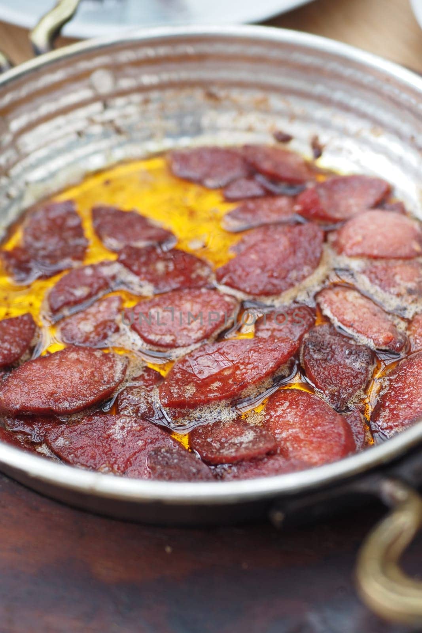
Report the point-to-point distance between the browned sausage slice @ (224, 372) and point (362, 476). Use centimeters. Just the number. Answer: 8.5
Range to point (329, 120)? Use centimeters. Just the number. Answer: 44.7
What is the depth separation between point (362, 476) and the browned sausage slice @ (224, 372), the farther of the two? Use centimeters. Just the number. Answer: 6.8
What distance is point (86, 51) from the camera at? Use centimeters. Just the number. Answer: 43.0
